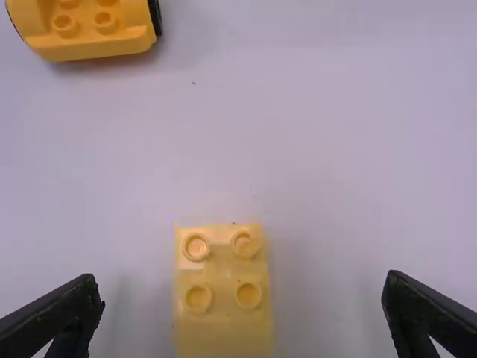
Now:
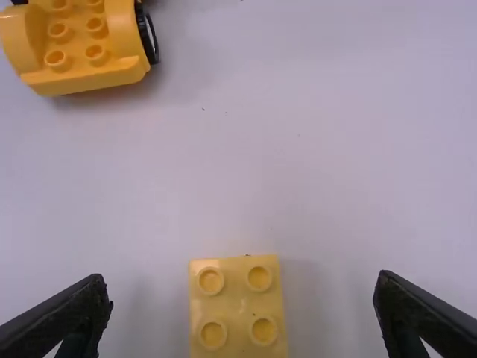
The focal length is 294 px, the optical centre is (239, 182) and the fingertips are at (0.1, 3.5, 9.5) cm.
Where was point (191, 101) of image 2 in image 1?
[190, 71]
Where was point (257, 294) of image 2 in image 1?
[242, 260]
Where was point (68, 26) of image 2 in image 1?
out of view
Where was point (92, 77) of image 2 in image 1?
[99, 45]
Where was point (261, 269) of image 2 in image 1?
[247, 236]
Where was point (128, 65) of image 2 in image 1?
[136, 34]
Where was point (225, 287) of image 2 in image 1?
[211, 253]
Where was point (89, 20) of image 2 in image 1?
out of view
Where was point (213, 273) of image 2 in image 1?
[199, 239]
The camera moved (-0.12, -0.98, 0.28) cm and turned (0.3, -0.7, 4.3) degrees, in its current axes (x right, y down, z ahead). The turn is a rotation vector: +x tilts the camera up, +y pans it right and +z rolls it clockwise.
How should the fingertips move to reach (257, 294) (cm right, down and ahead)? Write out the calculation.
Match in image 1: (242, 260)
Lens distortion: small
With the camera's turn undone = (242, 260) rotated by (-0.3, 0.7, -4.3) degrees = (252, 261)
Parallax in y = 261 − 294 = -33 px
Pixels from centre = 261 − 182 = 79 px
Depth = (focal length × move down − pixels from centre × move ahead) / parallax = (294 × (-0.98) − 79 × 0.28) / (-33) = (-288.12 − 22.12) / (-33) = -310.24 / (-33) = 9.4 cm
Right of the camera = (x − centre x) × depth / focal length = (257 − 239) × 9.4 / 294 = 0.6 cm
Down from the camera = (y − centre y) × depth / focal length = (294 − 182) × 9.4 / 294 = 3.6 cm
Offset = (right, down, depth) − fingertips = (0.6, 3.6, 9.4) − (0.1, 3.5, 9.5) = (0.5, 0.1, -0.1) cm
Between the fingers? yes
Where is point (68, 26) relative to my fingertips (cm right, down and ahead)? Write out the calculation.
Match in image 1: out of view, so can't triangulate
Depth ≈ 12.8 cm
Right of the camera ≈ -7.6 cm
Down from the camera ≈ -6.9 cm
Offset = (right, down, depth) − fingertips = (-7.6, -6.9, 12.8) − (0.1, 3.5, 9.5) = (-7.7, -10.4, 3.3) cm
Between the fingers? no
